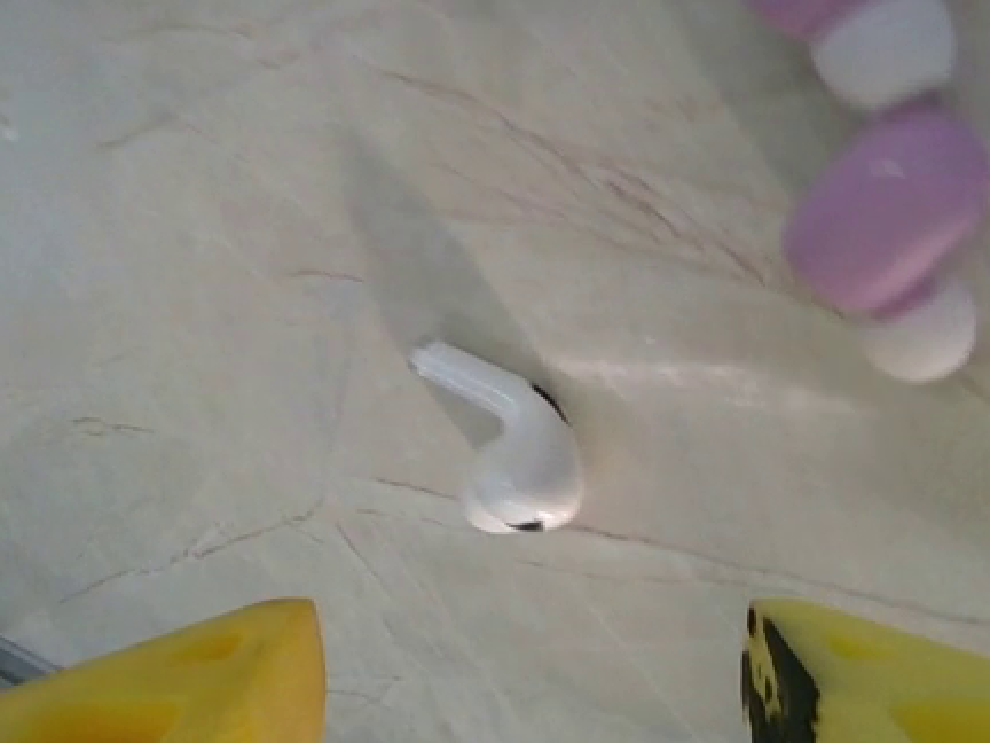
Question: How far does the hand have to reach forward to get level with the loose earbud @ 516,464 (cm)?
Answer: 3.4

